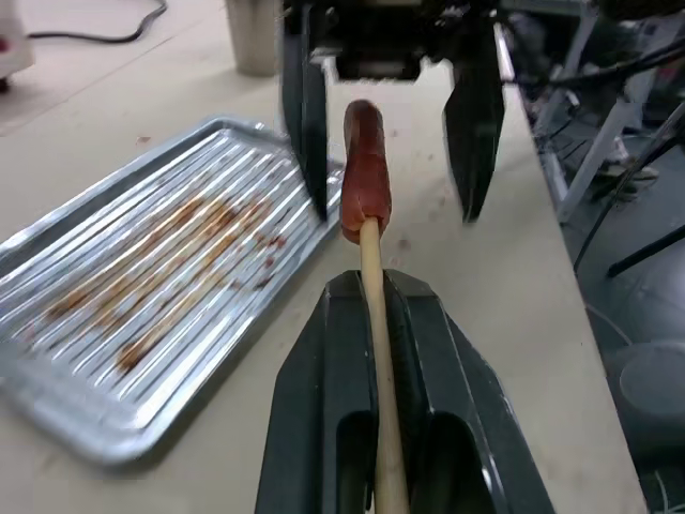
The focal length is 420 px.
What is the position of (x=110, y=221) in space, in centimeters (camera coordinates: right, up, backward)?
(-13.7, 2.3, -24.9)

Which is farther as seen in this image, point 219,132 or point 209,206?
point 219,132

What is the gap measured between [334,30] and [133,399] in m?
0.164

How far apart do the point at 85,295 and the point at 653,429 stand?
1.285 feet

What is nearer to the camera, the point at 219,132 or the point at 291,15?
the point at 291,15

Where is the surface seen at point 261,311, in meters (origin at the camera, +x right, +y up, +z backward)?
(-0.039, -0.025, -0.207)

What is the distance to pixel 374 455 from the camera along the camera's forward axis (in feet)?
0.202

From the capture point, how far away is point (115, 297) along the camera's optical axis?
0.210 metres

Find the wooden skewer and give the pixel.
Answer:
(377, 354)

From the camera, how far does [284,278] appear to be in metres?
0.221

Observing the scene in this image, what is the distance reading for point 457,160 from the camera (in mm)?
164

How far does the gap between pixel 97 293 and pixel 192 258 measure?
49 millimetres

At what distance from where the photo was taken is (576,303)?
0.766 ft

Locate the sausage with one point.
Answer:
[365, 170]

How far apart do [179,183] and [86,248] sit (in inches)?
2.92

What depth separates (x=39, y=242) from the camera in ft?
0.745

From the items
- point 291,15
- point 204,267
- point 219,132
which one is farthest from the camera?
point 219,132

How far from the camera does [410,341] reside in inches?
2.72

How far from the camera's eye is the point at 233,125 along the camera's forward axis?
330mm
